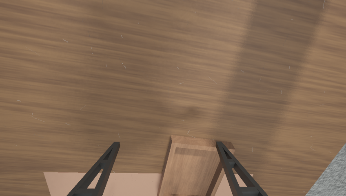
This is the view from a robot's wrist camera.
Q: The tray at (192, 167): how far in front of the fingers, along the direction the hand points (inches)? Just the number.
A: 3.4
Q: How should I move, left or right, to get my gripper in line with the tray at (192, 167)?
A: right
